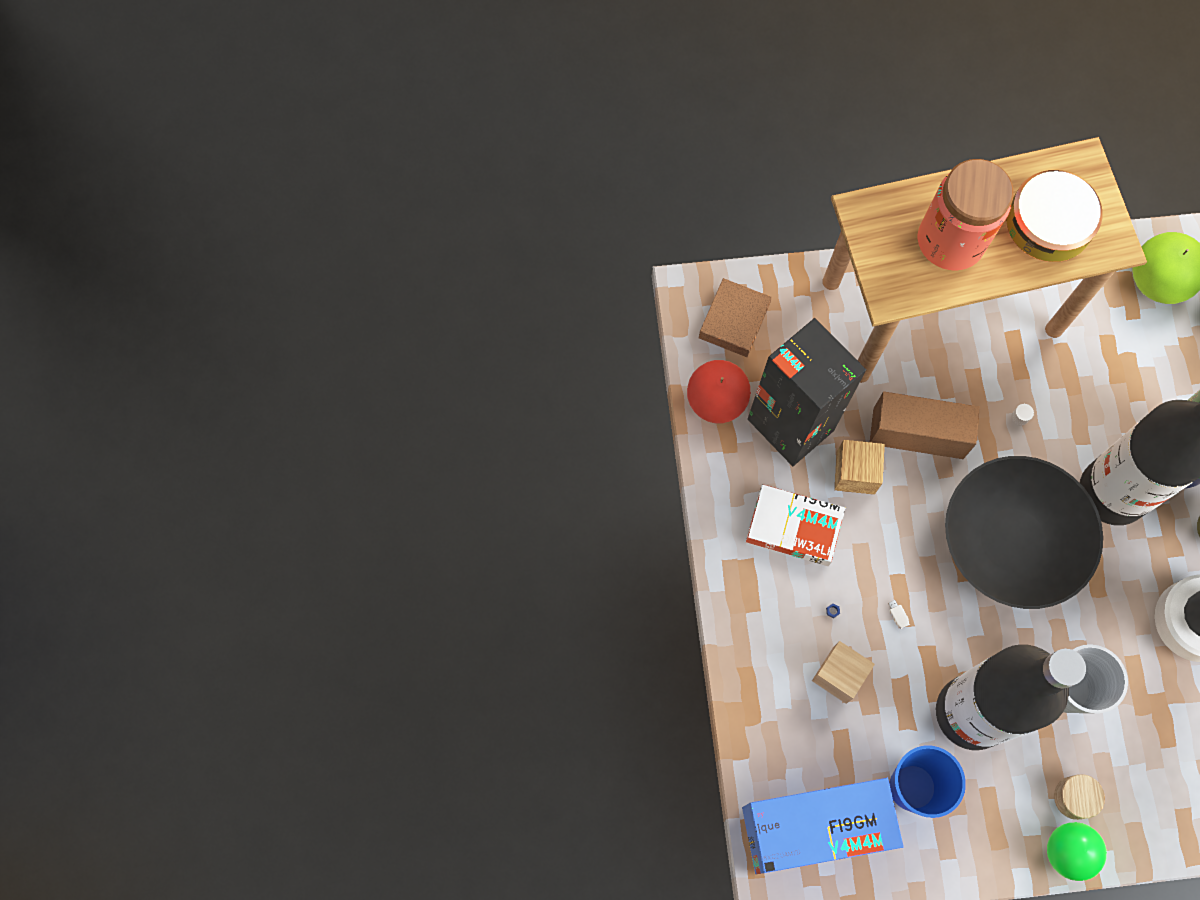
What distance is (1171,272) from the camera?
1538 millimetres

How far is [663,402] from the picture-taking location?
87.57 inches

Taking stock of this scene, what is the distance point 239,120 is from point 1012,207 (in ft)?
4.657

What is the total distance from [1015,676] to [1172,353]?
522 millimetres

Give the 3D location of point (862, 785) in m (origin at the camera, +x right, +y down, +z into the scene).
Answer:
(0.248, 0.318, 1.366)

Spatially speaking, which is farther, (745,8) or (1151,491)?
(745,8)

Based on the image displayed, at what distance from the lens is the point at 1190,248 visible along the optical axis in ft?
5.056

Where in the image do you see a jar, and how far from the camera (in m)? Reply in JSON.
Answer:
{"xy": [965, 214], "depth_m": 1.295}

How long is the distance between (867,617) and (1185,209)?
1211mm

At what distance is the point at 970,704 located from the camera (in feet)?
4.377

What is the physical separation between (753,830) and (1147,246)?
0.757 metres

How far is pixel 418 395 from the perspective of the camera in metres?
2.224

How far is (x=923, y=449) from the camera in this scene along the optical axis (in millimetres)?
1533

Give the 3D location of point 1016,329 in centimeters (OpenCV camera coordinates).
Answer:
(45.8, -13.3, 158.8)

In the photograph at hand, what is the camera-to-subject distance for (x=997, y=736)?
1339 mm

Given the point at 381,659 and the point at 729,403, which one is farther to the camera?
the point at 381,659

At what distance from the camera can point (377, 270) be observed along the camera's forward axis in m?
2.286

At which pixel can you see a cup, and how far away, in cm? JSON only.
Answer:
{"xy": [928, 782], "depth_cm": 143.8}

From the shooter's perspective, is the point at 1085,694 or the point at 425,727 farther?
the point at 425,727
